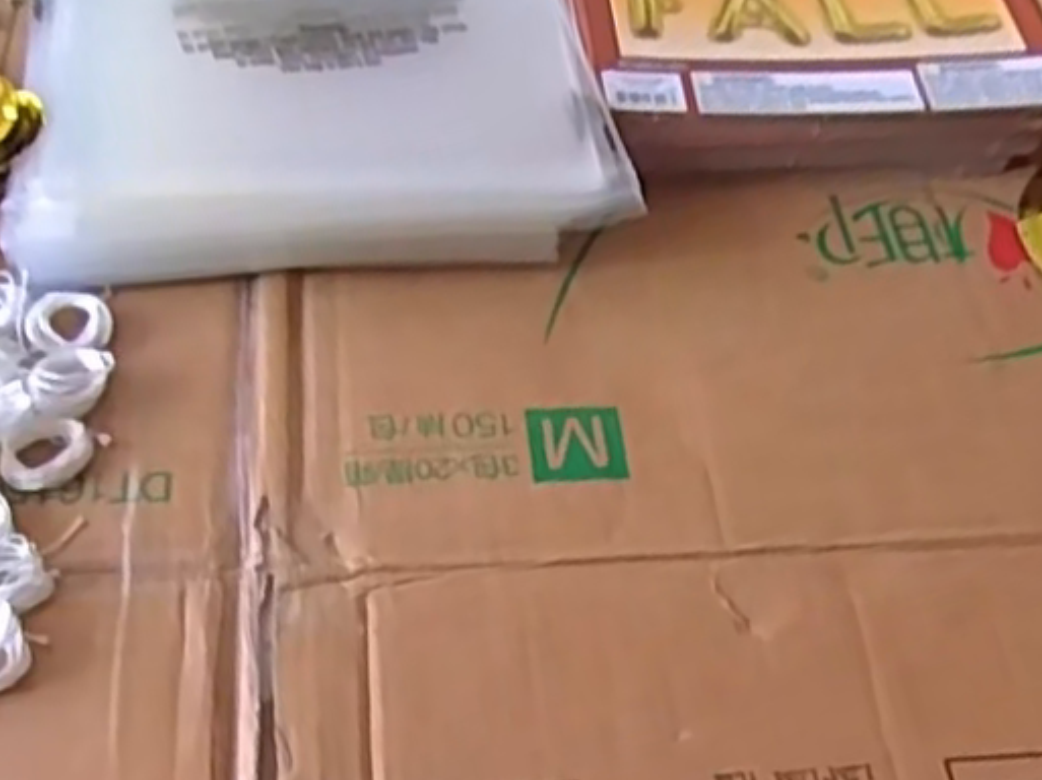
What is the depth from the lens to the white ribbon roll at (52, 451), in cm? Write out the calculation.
Opposite edges: (0, 455), (93, 455)
Real size parallel to the image plane ≈ 3.2 cm
Apparent size = 93 - 0 = 93 px
Focal length ≈ 1260 px
Depth = focal length · real size / apparent size = 1260 · 3.2 / 93 = 43.4 cm
